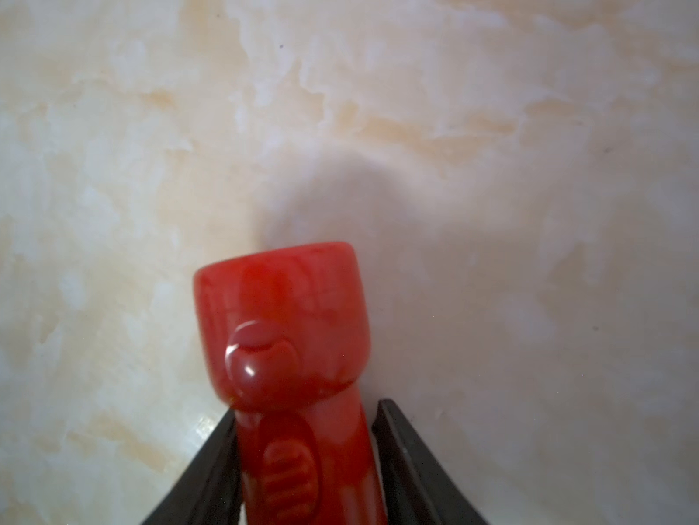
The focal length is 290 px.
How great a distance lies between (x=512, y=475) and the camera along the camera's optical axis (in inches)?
3.83

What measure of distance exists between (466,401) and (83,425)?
0.481ft

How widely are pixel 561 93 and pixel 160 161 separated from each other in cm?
14.5

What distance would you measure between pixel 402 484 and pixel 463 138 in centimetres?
9.7

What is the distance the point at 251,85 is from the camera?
0.109 m

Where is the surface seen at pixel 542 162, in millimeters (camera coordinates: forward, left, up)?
(100, -60, 30)

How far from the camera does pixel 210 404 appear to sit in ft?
0.344

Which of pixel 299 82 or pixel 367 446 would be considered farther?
pixel 299 82

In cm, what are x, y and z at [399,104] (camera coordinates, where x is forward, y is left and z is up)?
(10.4, -1.7, 5.2)

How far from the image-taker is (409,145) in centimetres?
10.4

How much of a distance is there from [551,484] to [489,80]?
4.63 inches

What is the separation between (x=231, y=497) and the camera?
0.251ft

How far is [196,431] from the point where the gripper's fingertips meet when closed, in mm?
48

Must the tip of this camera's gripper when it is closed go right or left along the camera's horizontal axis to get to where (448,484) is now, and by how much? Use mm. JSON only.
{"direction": "right", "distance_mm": 32}

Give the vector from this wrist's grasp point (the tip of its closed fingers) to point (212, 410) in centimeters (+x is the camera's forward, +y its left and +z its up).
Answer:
(0.9, 3.9, -0.3)

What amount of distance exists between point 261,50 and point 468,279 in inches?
4.32

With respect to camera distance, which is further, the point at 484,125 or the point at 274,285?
the point at 484,125

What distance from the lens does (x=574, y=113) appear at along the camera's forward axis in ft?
0.329

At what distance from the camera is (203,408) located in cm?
10.5

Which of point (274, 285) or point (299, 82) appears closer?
point (274, 285)

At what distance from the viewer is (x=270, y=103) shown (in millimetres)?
108

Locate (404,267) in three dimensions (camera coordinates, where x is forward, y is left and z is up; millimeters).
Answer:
(102, -17, -1)

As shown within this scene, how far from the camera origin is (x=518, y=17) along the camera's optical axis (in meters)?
0.103

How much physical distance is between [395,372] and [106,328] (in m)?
0.115

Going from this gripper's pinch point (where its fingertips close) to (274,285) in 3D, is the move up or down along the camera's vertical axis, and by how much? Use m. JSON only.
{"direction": "up", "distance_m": 0.043}
